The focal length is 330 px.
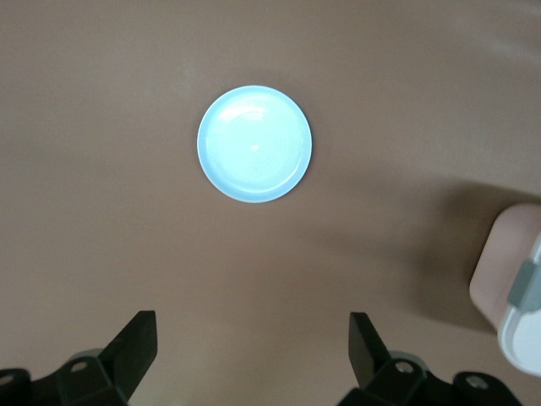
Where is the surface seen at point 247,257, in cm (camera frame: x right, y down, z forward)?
(-4.6, 9.1, 58.8)

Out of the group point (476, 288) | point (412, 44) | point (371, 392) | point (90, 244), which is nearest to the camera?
point (371, 392)

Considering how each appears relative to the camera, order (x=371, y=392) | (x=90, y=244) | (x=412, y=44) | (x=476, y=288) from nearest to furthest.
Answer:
1. (x=371, y=392)
2. (x=412, y=44)
3. (x=476, y=288)
4. (x=90, y=244)

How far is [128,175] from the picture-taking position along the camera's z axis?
1.864 ft

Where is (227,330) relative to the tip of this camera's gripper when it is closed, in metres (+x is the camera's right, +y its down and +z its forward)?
(-0.076, 0.173, 0.457)

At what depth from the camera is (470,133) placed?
0.52 metres

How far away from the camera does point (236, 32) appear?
0.51 m

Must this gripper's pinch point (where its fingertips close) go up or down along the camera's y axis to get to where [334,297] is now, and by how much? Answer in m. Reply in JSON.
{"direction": "down", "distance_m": 0.103}

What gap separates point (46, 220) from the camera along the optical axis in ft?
1.95

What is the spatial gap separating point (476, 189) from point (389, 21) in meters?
0.30

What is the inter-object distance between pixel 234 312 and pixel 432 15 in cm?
59.2

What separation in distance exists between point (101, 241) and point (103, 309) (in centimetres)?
13.7

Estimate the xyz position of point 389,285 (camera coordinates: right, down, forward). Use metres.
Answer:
(0.208, 0.141, 0.586)

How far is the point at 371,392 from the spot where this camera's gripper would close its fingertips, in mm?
86

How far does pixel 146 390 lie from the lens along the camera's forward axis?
0.66 meters

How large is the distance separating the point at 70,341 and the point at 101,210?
285 mm

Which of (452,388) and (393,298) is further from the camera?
(393,298)

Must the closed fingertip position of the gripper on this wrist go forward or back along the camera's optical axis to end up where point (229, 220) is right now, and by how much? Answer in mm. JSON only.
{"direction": "forward", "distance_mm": 411}

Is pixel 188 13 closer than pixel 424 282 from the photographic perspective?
Yes

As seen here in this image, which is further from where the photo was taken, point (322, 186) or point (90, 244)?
point (90, 244)

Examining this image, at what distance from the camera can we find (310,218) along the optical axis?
56.8cm

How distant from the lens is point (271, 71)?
0.52 m

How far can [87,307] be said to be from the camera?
0.63 metres

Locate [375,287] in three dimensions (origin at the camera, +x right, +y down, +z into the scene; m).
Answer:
(0.184, 0.145, 0.588)

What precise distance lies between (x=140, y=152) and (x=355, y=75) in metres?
0.38

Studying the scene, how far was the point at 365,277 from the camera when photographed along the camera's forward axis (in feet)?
1.92

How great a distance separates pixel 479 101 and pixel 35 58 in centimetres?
72.1
